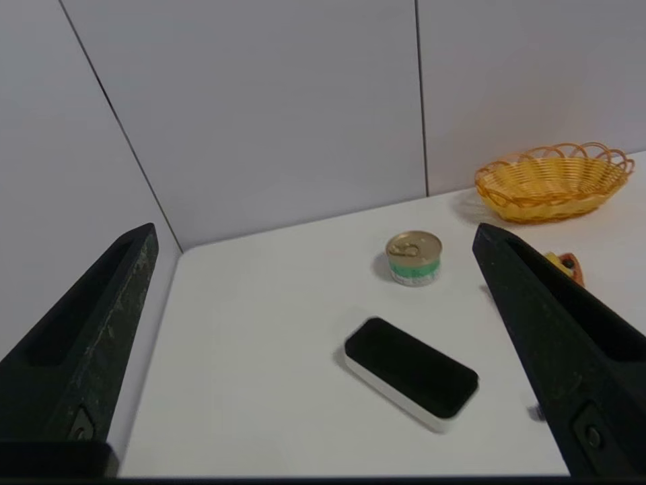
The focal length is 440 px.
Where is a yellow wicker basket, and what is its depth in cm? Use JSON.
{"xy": [554, 180], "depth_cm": 56.0}
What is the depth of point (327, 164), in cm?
62.8
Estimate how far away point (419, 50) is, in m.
0.530
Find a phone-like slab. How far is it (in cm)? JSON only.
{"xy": [410, 373], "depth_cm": 39.3}
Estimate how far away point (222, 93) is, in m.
0.558
